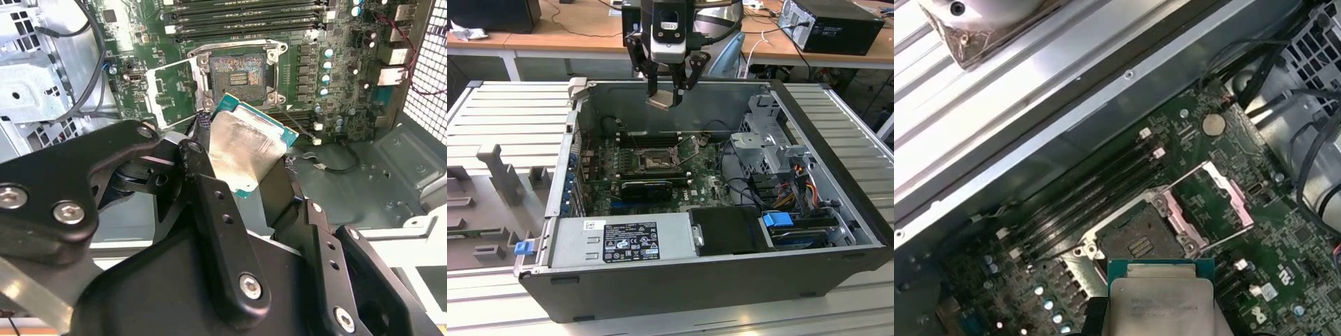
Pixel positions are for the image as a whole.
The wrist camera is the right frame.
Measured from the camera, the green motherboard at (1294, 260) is 316 millimeters away.
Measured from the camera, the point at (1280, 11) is 297 millimeters away.
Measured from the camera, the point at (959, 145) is 374 millimeters away.
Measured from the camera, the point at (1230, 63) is 346 millimeters away.
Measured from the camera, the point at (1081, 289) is 328 millimeters away.
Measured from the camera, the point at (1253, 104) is 345 millimeters away.
